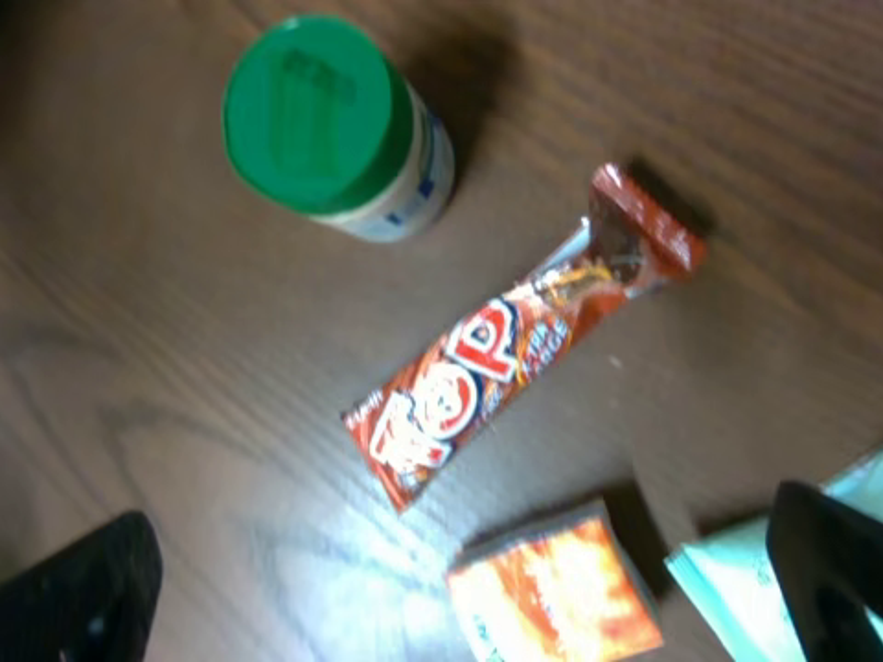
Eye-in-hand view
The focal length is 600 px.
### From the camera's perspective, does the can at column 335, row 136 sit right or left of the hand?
left

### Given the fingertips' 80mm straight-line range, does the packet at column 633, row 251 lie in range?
No.

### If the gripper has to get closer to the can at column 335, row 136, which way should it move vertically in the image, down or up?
up

